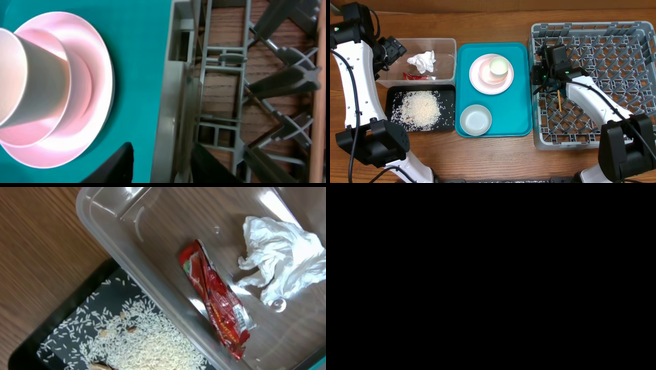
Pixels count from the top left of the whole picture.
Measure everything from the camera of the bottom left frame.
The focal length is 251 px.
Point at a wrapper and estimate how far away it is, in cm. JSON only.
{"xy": [216, 300], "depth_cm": 27.6}
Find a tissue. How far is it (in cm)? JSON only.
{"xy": [288, 262], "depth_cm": 24.6}
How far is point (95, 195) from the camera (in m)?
0.20
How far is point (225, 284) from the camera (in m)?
0.29
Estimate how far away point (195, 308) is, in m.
0.30
